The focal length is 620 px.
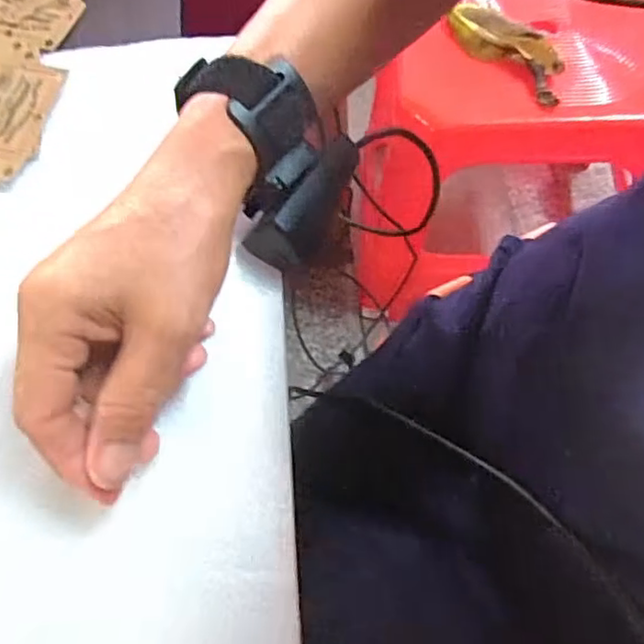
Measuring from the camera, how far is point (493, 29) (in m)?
0.639

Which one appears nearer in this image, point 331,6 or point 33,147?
point 331,6

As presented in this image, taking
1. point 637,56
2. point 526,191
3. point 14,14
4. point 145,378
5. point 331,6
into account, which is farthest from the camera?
point 526,191

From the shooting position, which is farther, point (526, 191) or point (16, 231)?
point (526, 191)

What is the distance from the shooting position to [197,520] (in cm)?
25.7

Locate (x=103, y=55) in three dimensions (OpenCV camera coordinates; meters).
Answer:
(-0.126, -0.153, 0.335)

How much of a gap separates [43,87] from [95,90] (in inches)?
1.13

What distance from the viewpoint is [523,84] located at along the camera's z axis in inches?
25.40

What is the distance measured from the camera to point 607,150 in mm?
644

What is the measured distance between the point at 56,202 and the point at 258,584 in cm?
20.5

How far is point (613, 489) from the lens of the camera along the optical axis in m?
0.255

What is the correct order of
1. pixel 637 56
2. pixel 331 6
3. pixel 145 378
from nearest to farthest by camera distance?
pixel 145 378
pixel 331 6
pixel 637 56

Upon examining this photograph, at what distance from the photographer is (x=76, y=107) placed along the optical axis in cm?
32.2

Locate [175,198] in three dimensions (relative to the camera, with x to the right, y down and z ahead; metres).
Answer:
(-0.055, -0.046, 0.223)

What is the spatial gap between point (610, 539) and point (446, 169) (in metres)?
0.503

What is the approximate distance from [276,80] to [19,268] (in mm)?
160

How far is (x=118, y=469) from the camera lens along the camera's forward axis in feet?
0.757

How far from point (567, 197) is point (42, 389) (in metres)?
1.064

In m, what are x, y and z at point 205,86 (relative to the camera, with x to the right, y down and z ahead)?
(-0.048, -0.096, 0.242)

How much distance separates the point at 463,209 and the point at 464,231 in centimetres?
4.2

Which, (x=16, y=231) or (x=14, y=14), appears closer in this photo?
(x=16, y=231)

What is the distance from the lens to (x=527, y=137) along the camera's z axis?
0.644m

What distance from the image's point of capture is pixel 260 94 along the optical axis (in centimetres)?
23.8
